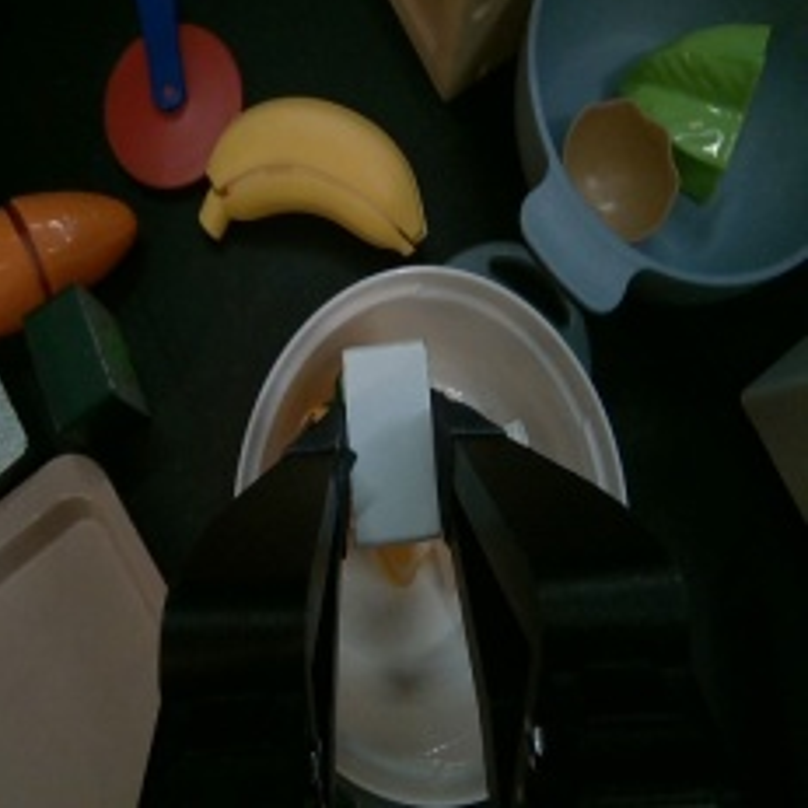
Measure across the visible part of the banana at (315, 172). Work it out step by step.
Actual size: about 8.6 cm
Opposite edges: (207, 164), (413, 180)
Size in pixels = sqrt((413 - 207)^2 + (180 - 164)^2) = 207 px
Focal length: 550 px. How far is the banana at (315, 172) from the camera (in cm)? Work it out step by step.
Distance from the camera = focal length * actual size / size in pixels = 550 * 8.6 / 207 = 22.9 cm
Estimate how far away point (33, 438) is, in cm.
22.7
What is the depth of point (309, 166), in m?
0.22
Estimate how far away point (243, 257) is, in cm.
24.3
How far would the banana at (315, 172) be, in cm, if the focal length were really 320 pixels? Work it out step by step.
Distance from the camera = focal length * actual size / size in pixels = 320 * 8.6 / 207 = 13.3 cm
